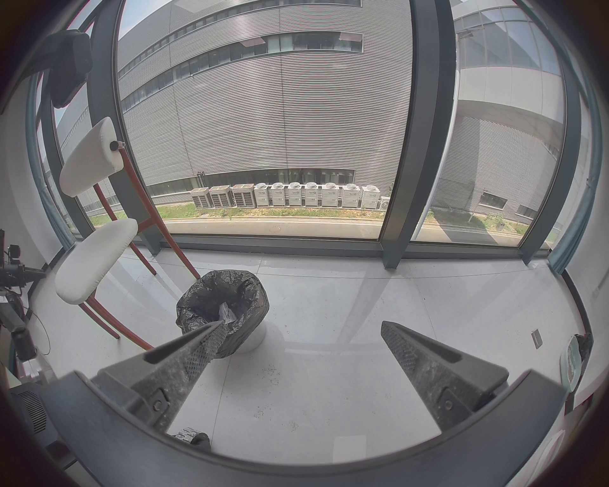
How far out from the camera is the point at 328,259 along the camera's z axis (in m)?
0.851

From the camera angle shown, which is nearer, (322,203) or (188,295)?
(188,295)

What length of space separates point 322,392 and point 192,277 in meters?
0.795

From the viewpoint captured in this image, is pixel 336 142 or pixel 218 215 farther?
pixel 218 215

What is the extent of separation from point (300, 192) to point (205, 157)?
48.1 centimetres

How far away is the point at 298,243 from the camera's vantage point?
87.4 cm

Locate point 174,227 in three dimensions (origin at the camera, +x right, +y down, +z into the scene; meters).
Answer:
(-0.886, -0.122, 0.948)

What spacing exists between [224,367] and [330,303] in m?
0.475

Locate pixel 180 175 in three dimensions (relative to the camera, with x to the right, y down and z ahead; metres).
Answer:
(-0.651, -0.366, 0.702)

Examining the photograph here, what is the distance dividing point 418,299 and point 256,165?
3.098 ft

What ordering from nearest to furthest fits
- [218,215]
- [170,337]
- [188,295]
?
[188,295], [170,337], [218,215]

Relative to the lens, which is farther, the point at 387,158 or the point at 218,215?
the point at 218,215

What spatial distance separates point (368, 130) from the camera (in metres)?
0.533

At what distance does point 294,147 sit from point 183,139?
537 millimetres

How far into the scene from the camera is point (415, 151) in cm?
47.5

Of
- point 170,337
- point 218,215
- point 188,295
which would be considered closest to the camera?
point 188,295

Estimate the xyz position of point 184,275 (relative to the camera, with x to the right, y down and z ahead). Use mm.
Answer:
(-652, 169, 772)

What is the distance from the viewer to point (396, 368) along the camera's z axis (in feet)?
1.447

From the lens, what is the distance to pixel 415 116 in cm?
42.3

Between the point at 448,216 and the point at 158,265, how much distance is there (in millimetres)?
1761

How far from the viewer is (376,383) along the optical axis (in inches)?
16.23

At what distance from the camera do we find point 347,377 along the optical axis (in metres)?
0.440

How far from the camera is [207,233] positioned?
95.6 cm
